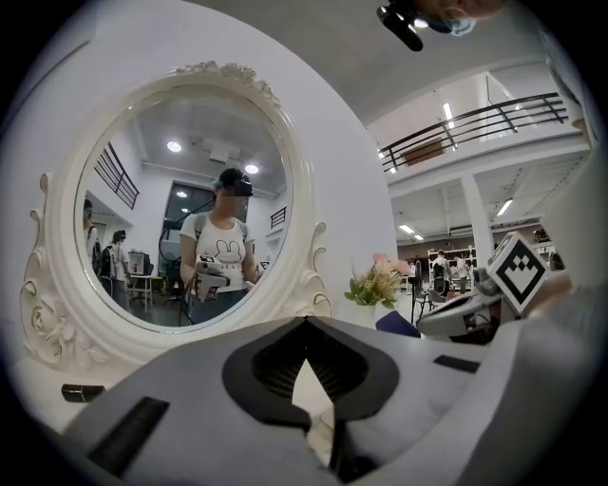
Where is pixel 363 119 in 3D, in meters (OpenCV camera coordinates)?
(1.646, -3.499, 3.128)

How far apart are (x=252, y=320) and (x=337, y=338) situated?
19.8 centimetres

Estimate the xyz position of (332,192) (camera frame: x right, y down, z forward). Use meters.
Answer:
(0.083, -0.156, 0.421)

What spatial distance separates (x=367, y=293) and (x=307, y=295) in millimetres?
152

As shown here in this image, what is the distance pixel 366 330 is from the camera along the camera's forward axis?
0.07 m

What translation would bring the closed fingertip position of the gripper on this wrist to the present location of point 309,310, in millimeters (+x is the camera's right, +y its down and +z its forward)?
(1, 93, 180)

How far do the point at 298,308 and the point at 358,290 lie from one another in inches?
6.62

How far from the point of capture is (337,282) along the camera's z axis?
37.5cm

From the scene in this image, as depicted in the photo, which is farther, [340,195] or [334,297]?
[340,195]

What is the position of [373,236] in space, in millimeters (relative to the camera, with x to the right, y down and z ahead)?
(300, -26, 589)

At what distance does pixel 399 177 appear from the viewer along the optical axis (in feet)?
7.71

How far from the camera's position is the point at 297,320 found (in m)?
0.10

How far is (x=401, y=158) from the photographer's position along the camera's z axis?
250.2cm

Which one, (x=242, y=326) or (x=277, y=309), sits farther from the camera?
(x=277, y=309)

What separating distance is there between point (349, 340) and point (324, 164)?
466mm

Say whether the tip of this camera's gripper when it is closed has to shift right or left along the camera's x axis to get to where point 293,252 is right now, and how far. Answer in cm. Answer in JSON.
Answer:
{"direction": "left", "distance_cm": 3.2}

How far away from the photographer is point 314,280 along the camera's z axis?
0.32 meters

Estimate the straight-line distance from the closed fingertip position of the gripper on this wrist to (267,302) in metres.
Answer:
0.16

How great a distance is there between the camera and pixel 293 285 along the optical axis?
27.8 cm

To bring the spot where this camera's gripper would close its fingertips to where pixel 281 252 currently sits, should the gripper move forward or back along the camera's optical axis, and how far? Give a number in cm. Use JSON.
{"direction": "forward", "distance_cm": 18.4}

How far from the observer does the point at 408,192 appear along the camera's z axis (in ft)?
7.53

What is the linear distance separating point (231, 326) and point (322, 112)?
787 mm

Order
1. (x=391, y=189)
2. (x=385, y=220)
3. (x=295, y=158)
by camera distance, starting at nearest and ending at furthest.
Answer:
(x=295, y=158) → (x=385, y=220) → (x=391, y=189)

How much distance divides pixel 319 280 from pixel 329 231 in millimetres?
135

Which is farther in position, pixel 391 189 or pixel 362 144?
pixel 391 189

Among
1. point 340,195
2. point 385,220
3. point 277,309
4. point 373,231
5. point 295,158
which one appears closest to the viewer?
point 277,309

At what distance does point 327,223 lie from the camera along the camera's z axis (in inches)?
14.98
